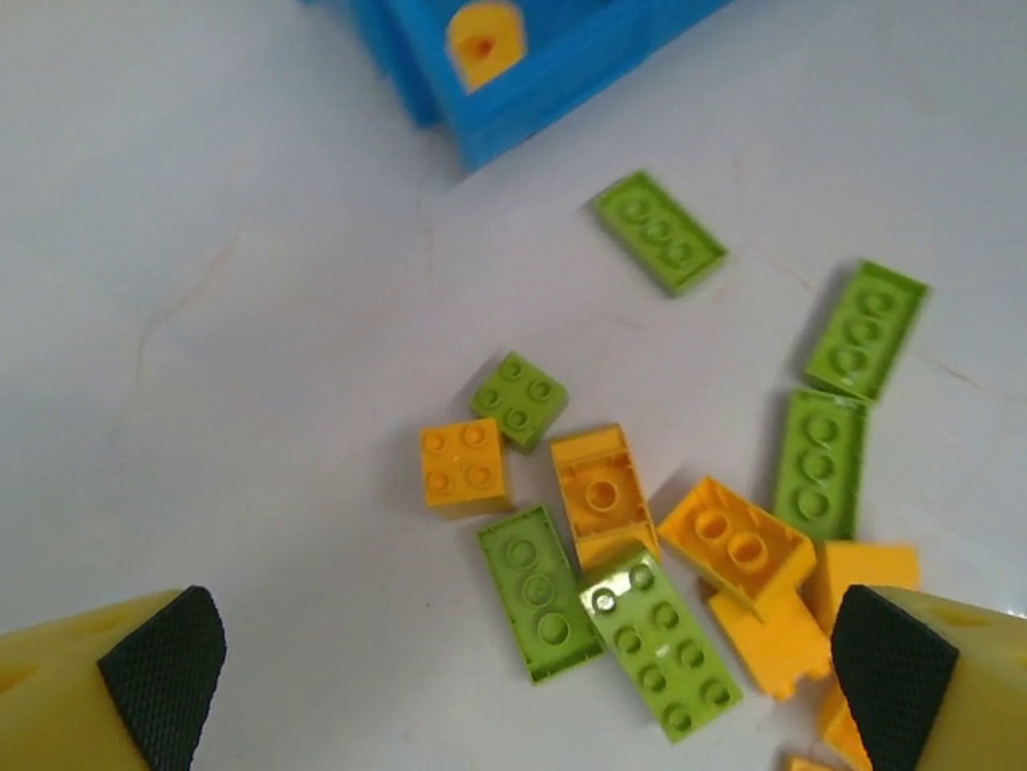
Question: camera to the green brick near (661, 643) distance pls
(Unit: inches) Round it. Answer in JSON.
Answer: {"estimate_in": 9}

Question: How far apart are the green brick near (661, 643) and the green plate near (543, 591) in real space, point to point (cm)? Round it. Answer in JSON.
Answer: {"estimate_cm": 5}

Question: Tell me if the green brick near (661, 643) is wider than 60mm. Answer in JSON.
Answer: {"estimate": false}

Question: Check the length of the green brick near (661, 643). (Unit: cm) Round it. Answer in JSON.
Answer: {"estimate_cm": 7}

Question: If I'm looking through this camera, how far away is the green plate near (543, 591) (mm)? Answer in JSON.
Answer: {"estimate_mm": 255}

